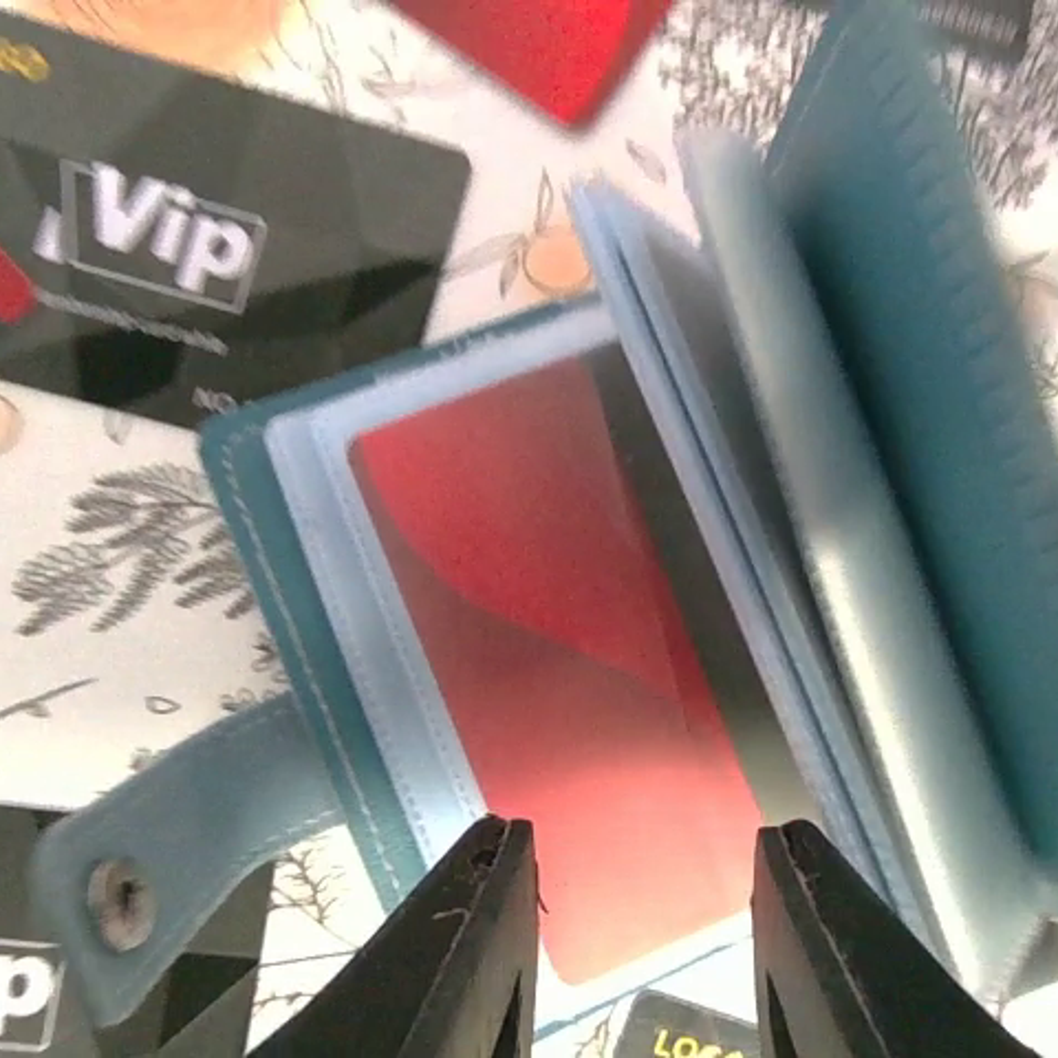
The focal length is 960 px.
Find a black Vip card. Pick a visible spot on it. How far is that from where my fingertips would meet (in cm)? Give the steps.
Where the fingertips would meet: pixel (650, 871), depth: about 9.5 cm
Black Vip card: pixel (221, 221), depth: about 14.5 cm
Forward = object depth - fingertip depth = 14.5 - 9.5 = 5.0 cm
Right of the fingertips: about -6.5 cm
Down from the fingertips: about -8.1 cm
Distance = sqrt(forward^2 + right^2 + down^2) = sqrt(5.0^2 + (-6.5)^2 + (-8.1)^2) = 11.5 cm
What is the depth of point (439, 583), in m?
0.137
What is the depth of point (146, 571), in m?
0.141
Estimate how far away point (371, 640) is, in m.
0.138
